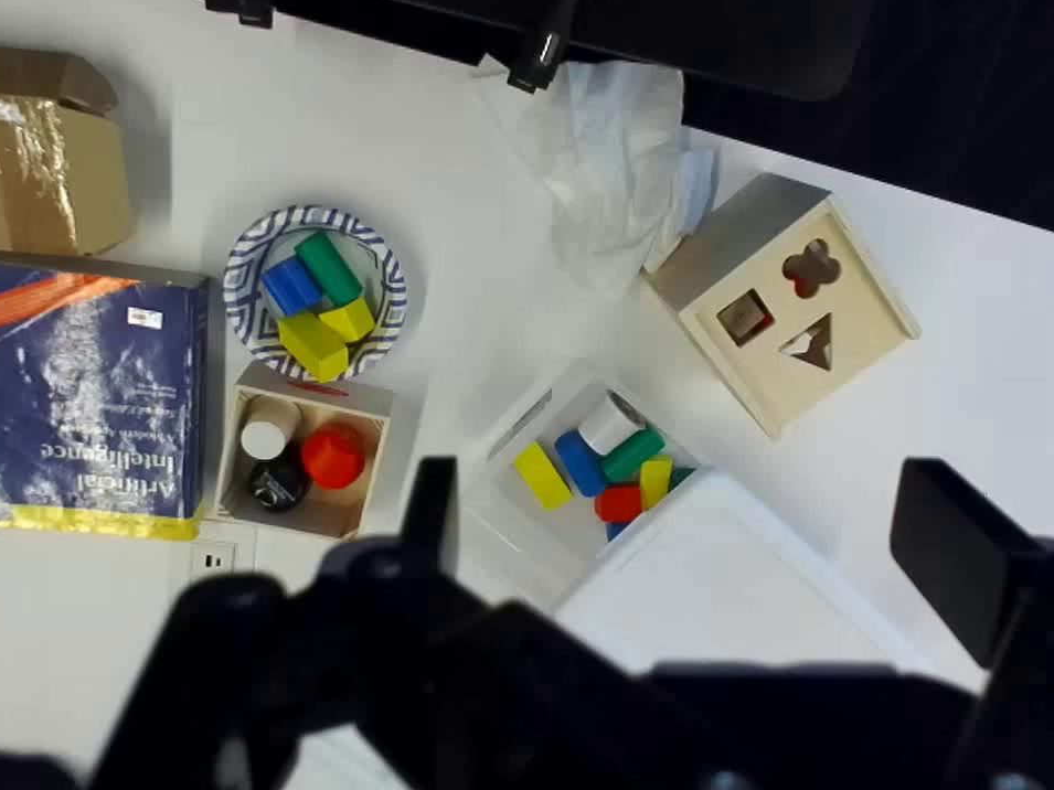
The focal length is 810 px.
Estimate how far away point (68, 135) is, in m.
0.56
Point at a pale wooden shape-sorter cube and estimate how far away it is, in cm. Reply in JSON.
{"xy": [783, 306], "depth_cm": 62.3}
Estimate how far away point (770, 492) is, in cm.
81.9
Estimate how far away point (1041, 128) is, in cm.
159.9
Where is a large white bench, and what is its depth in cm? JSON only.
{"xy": [1046, 316], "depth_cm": 77.1}
